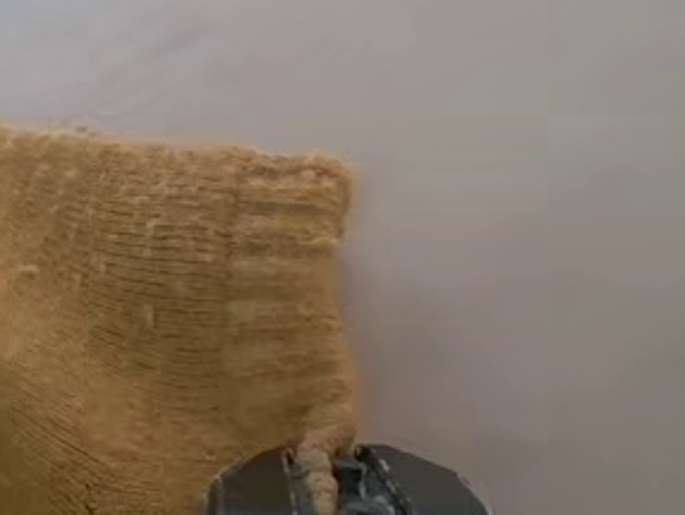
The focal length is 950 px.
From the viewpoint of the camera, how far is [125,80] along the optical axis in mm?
148

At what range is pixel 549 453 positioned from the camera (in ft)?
0.331

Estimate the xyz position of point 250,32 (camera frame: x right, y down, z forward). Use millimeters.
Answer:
(-15, -34, 151)

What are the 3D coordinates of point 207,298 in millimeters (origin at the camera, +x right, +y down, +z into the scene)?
(-15, 5, 104)

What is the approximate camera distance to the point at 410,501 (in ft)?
0.248

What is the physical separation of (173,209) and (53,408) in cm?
2.6

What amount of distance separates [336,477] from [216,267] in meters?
0.029

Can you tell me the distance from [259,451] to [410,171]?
0.044 meters

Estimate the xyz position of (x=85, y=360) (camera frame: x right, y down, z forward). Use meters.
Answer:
(-0.029, 0.012, 0.105)

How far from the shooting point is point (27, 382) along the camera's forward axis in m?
0.104

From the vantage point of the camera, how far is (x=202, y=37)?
15.2 centimetres

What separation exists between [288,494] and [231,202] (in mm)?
38

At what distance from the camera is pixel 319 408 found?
10.0 centimetres

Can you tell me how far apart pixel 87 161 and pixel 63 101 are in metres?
0.040

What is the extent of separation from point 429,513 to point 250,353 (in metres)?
0.034

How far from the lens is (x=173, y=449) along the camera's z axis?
100mm

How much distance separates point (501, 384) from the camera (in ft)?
0.346

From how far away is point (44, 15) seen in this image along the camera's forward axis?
164 mm
